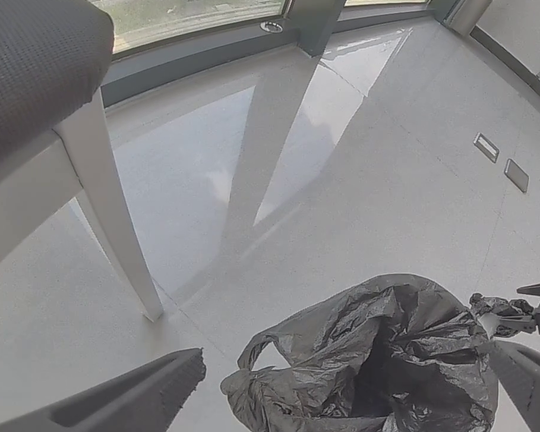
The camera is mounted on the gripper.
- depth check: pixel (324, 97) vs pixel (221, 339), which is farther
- pixel (324, 97)
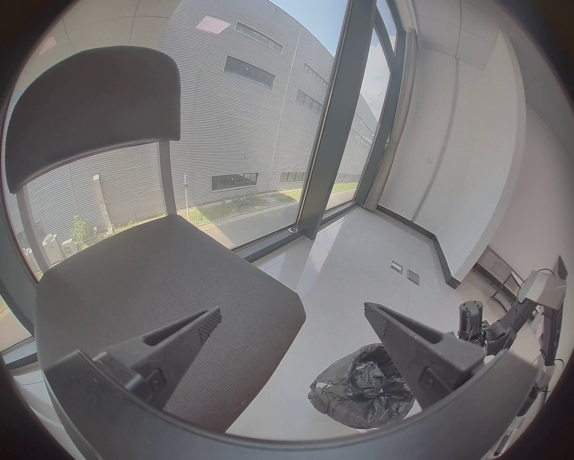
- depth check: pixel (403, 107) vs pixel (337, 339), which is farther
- pixel (403, 107)
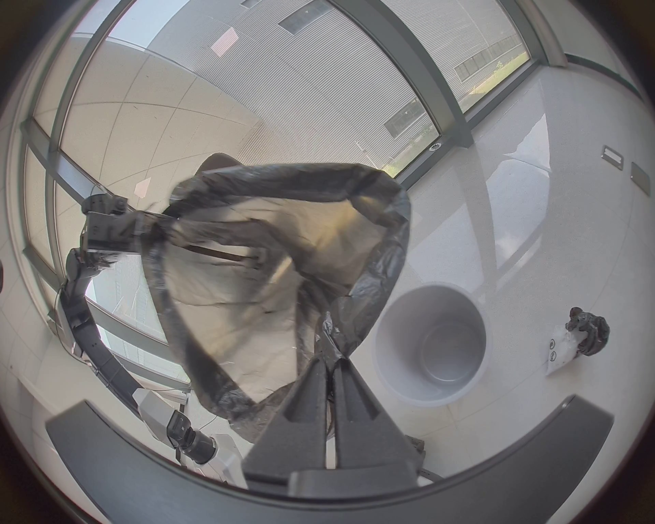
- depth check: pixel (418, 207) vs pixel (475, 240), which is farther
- pixel (418, 207)
